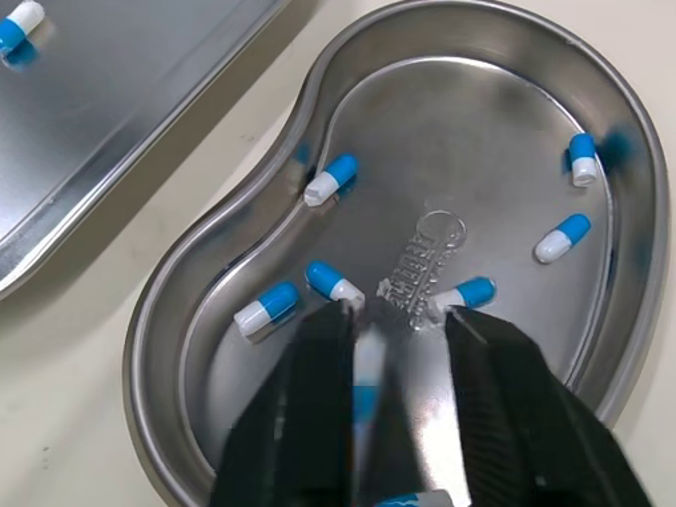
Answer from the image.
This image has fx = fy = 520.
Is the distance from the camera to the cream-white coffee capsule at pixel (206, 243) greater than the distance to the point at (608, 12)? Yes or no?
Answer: I don't see the cream-white coffee capsule anywhere in the frame.
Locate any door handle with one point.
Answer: I'd need a view that shows the door handle, and this one doesn't.
